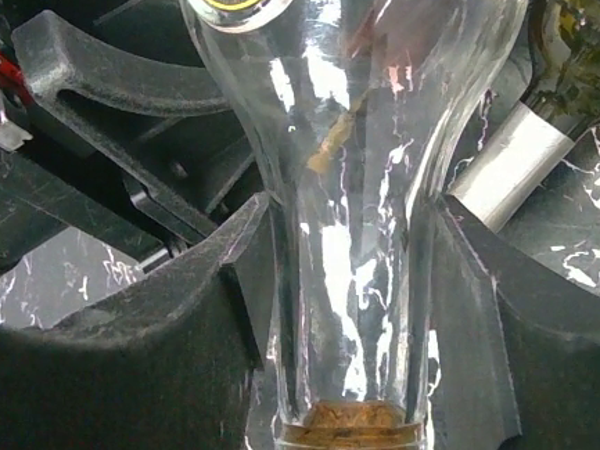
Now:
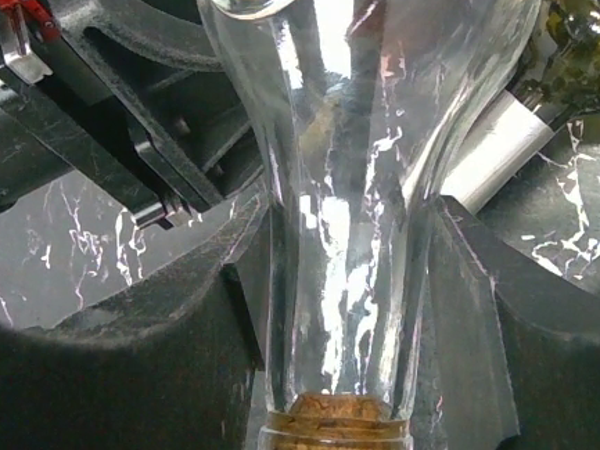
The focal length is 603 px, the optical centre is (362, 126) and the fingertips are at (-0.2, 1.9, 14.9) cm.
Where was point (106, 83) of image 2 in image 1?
[89, 142]
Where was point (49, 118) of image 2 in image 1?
[36, 181]
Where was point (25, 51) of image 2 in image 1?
[1, 119]
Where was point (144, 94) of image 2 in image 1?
[133, 147]
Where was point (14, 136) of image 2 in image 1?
[6, 199]
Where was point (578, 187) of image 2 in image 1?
out of view
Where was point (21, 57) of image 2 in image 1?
out of view
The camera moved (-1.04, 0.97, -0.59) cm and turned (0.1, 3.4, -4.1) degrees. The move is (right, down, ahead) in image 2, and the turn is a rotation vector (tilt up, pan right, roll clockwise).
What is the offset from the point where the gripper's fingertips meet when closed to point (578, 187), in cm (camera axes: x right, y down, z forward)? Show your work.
Same point in image 1: out of view, so can't triangulate
Depth by eye ≈ 29.5 cm
Right of the camera = (x − centre x) × depth ÷ focal length = (578 − 362) × 29.5 ÷ 603 = 10.6 cm
Down from the camera = (y − centre y) × depth ÷ focal length = (187 − 126) × 29.5 ÷ 603 = 3.0 cm
From the fingertips = (right, down, depth) − fingertips = (10.6, 3.0, 29.5) − (-0.2, 1.9, 14.9) = (10.8, 1.1, 14.6) cm
Is that point where the fingertips would close? no
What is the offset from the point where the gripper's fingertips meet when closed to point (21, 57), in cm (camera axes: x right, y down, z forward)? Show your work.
Same point in image 1: out of view, so can't triangulate
Depth by eye ≈ 13.3 cm
Right of the camera = (x − centre x) × depth ÷ focal length = (21 − 362) × 13.3 ÷ 603 = -7.5 cm
Down from the camera = (y − centre y) × depth ÷ focal length = (57 − 126) × 13.3 ÷ 603 = -1.5 cm
From the fingertips = (right, down, depth) − fingertips = (-7.5, -1.5, 13.3) − (-0.2, 1.9, 14.9) = (-7.3, -3.4, -1.6) cm
Is that point where the fingertips would close? no
